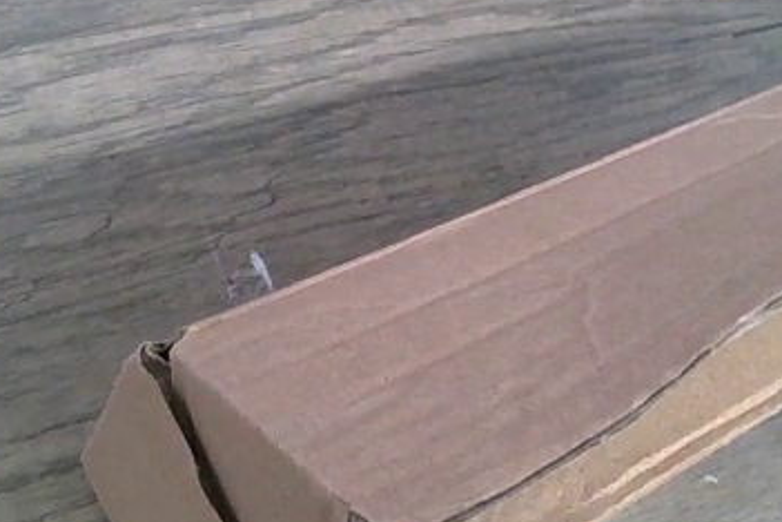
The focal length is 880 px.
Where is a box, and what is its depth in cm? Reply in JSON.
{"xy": [426, 411], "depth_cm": 10.6}
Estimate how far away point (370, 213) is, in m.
0.250
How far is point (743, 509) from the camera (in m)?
0.254
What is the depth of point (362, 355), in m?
0.113
